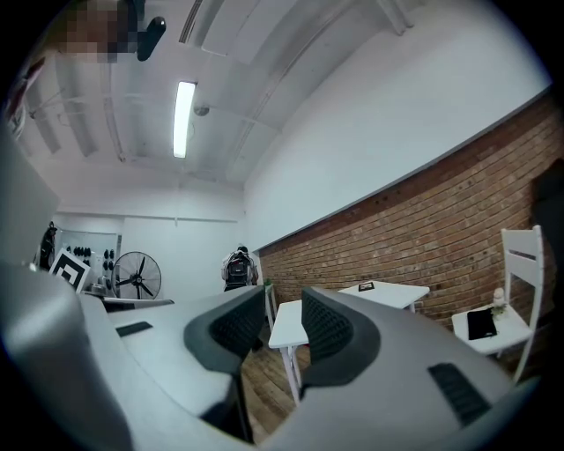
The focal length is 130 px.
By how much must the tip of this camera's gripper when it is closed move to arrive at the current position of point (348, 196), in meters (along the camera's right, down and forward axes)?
(0.595, -0.272, 0.965)

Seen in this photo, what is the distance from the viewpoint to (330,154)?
1.219 meters

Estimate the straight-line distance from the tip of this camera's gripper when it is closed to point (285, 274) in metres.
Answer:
1.991

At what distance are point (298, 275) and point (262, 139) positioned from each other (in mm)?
2312

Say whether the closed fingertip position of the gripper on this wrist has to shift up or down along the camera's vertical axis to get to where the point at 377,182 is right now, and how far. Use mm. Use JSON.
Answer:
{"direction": "up", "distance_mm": 353}

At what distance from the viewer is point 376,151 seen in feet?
2.784

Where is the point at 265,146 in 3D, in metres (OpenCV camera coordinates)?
(-0.289, -1.424, 2.299)

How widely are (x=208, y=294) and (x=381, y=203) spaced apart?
2.834m

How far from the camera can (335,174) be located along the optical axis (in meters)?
1.181

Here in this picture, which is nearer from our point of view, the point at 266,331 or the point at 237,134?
the point at 266,331

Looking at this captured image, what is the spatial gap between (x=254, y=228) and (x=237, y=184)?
1.358 m

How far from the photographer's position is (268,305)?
1.607 meters

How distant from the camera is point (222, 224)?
2.672m

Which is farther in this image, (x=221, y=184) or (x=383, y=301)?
(x=221, y=184)

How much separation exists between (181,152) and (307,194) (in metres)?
2.075

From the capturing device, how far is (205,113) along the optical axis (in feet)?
4.053

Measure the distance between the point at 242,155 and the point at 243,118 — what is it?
0.864 metres

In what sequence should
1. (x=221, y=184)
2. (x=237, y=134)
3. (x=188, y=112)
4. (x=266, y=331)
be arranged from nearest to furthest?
1. (x=188, y=112)
2. (x=266, y=331)
3. (x=237, y=134)
4. (x=221, y=184)

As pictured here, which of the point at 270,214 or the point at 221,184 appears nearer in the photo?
the point at 270,214

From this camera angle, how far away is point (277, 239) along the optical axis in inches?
76.21

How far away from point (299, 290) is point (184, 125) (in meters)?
2.761

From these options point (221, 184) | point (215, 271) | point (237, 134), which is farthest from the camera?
point (221, 184)

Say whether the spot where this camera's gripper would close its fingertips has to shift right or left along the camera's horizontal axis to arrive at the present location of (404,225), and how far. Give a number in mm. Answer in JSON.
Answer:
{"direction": "right", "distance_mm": 946}

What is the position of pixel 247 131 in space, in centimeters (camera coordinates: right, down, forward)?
(-57.1, -152.7, 195.1)

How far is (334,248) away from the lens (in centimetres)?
131.2

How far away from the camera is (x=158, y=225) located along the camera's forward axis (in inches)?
76.45

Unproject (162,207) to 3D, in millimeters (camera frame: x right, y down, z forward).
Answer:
(-2318, -284, 2079)
